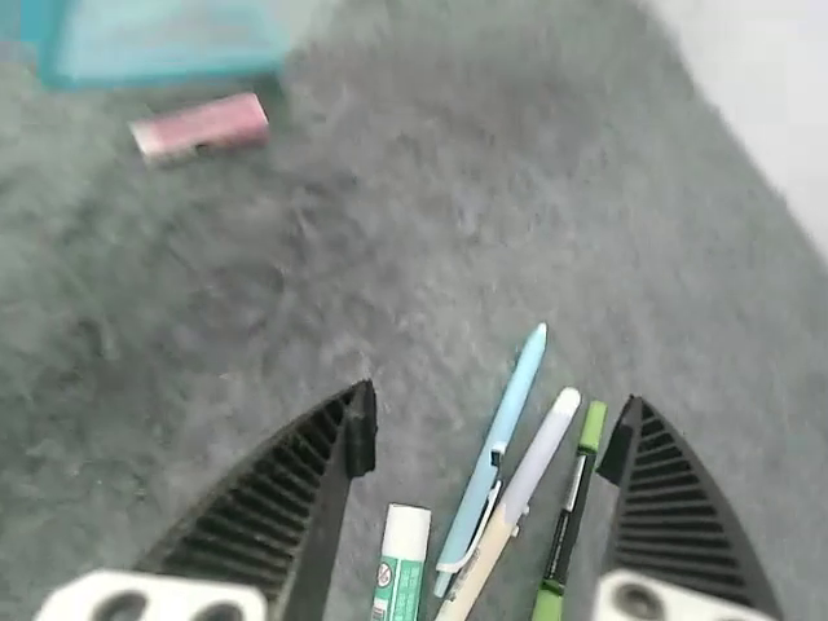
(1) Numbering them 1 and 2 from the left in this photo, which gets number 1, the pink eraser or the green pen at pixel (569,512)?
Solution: the pink eraser
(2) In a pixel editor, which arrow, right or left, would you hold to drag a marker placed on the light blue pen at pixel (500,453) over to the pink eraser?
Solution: left
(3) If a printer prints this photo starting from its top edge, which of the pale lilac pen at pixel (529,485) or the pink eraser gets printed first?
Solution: the pink eraser
